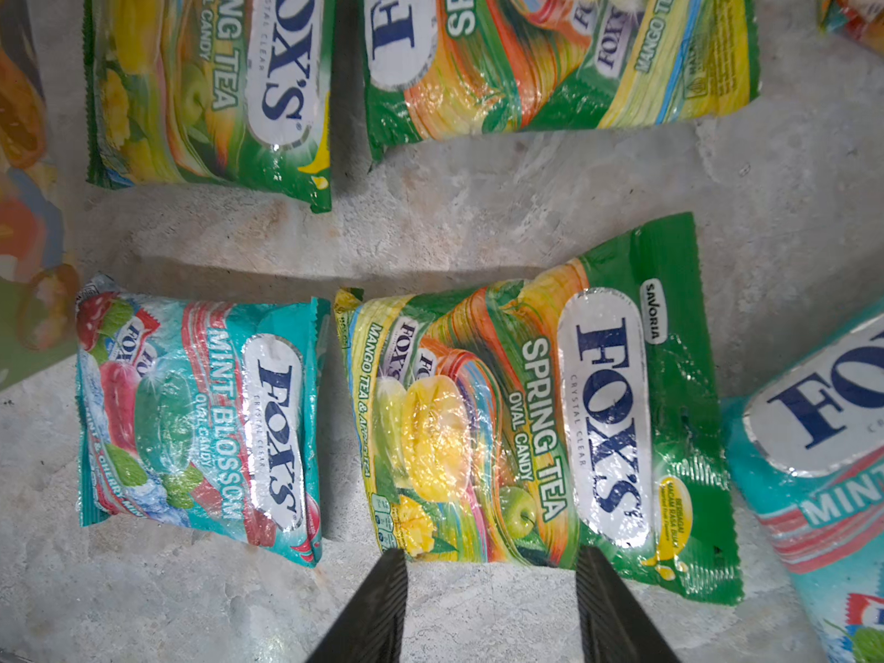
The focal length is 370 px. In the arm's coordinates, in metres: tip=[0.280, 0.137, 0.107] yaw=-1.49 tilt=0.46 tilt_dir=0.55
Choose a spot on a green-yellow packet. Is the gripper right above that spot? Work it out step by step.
Green-yellow packet: at (528, 437)
Spot straight below the gripper: (517, 480)
Offset right in the picture ≈ 0.004 m
Offset up in the picture ≈ 0.017 m
Picture right, in the arm's axes = (cos(yaw), sin(yaw)) = (cos(-1.49), sin(-1.49)) = (0.081, -0.997)
Picture up, in the arm's axes = (-sin(yaw), cos(yaw)) = (0.997, 0.081)
Move = offset right × picture right + offset up × picture up = 0.004 × (0.081, -0.997) + 0.017 × (0.997, 0.081) = (0.017, -0.003) m
New position = tip + move = (0.280, 0.137) + (0.017, -0.003) = (0.297, 0.134) m
Length of the move = √(0.017² + (-0.003)²) = 0.017 m
Lined up (within 0.02 m)? 0.017 < 0.02, so yes
